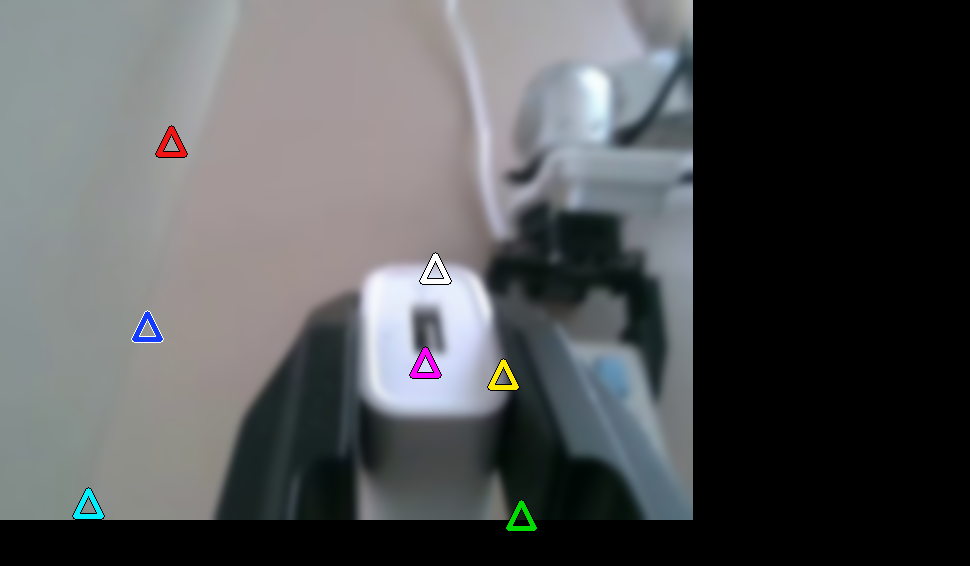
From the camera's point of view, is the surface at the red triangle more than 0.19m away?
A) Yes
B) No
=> A) Yes
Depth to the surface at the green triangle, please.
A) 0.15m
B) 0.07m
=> B) 0.07m
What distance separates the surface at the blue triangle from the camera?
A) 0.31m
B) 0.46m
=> A) 0.31m
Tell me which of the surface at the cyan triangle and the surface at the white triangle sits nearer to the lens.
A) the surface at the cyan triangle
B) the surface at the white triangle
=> B) the surface at the white triangle
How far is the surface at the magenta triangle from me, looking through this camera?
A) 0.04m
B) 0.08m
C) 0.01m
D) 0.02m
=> B) 0.08m
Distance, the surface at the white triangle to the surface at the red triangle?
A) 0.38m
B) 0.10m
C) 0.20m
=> A) 0.38m
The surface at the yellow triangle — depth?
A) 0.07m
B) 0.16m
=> A) 0.07m
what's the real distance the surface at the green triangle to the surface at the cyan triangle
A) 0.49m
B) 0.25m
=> B) 0.25m
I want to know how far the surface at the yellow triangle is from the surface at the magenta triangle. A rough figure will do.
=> 0.01m
